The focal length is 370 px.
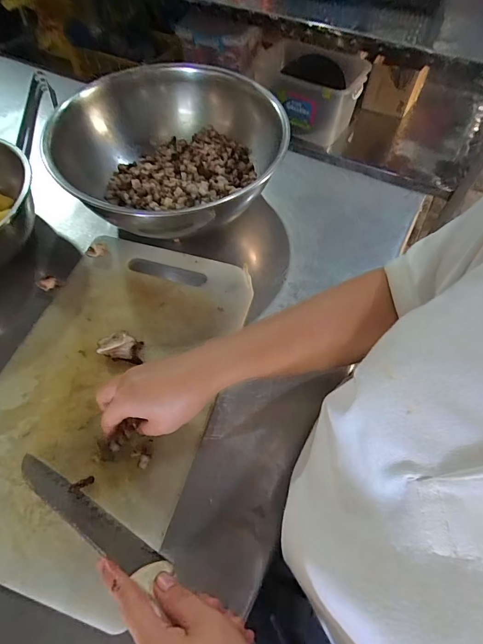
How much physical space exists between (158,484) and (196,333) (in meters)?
0.169

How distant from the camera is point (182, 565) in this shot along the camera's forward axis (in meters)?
0.335

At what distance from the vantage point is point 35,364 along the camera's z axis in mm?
423

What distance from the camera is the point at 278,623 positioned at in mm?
395

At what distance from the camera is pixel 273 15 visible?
110.3cm

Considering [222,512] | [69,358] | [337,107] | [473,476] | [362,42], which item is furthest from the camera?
[337,107]

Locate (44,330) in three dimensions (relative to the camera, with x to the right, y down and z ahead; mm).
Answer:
(-240, 11, 447)

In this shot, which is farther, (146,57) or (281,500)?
(146,57)

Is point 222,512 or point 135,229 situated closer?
point 222,512

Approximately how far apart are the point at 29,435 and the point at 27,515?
0.076 metres

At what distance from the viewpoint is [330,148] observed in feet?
4.731

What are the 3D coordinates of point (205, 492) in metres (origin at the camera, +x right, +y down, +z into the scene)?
(-0.035, 0.166, 0.358)

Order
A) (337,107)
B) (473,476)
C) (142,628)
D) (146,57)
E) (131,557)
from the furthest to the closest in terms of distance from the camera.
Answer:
(146,57) > (337,107) > (131,557) > (142,628) > (473,476)

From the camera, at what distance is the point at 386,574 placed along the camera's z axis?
172 millimetres

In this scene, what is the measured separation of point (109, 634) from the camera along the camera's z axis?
0.300 metres

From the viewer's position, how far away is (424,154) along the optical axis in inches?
70.03

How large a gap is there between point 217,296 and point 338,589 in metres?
0.338

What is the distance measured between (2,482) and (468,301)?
1.395ft

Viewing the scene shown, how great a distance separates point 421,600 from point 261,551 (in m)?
0.217

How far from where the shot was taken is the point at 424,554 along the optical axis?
0.158m

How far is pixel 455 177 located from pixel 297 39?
0.726 metres

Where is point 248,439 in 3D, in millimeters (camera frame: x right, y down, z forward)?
(7, 124, 389)

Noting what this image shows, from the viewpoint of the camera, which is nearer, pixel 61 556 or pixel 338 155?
pixel 61 556
